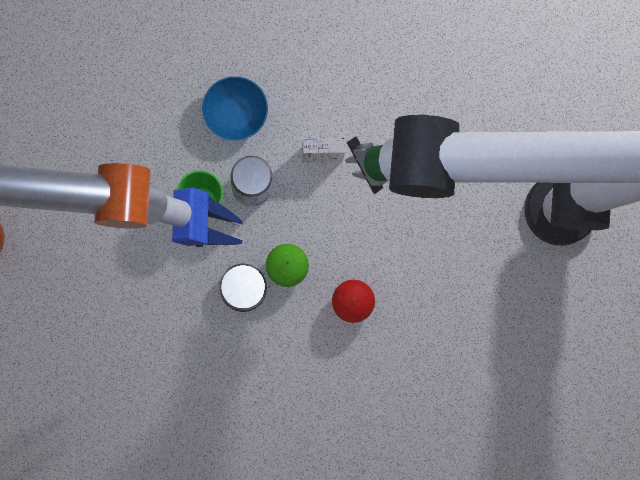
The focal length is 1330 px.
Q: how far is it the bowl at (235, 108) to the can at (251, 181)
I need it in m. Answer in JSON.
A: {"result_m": 0.19}
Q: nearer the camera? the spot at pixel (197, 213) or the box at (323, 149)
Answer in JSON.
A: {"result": "spot at pixel (197, 213)"}
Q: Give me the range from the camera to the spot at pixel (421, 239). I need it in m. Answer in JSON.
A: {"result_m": 2.45}
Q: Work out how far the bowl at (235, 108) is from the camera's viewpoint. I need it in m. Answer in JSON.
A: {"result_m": 2.47}
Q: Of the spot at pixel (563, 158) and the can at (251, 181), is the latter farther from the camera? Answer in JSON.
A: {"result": true}
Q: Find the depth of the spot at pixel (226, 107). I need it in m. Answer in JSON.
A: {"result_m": 2.47}
